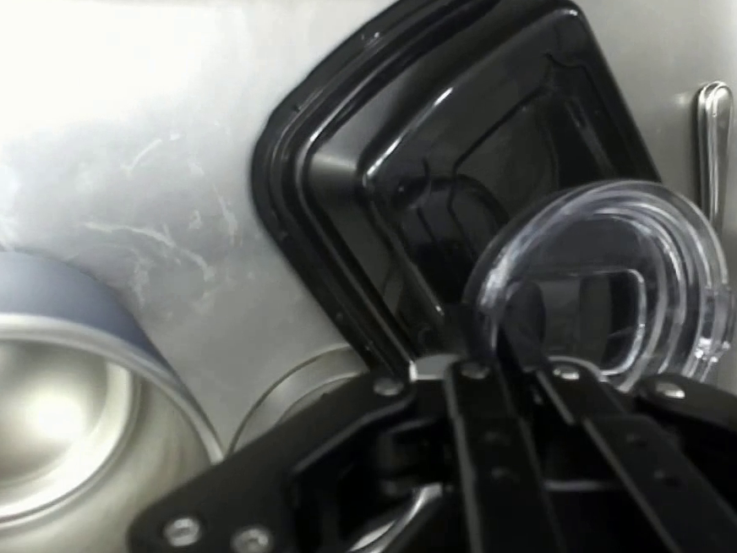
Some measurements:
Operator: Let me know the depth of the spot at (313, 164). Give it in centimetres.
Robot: It's about 21.7 centimetres away.
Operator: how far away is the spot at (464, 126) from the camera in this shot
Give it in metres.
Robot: The camera is 0.207 metres from the spot at (464, 126).
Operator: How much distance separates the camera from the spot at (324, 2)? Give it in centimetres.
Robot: Roughly 22.5 centimetres from the viewpoint.
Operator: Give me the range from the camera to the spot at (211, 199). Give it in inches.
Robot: Roughly 8.7 inches.
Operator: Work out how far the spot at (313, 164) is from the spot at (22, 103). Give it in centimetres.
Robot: Looks like 9.1 centimetres.
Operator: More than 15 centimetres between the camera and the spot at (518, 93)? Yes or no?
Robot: yes
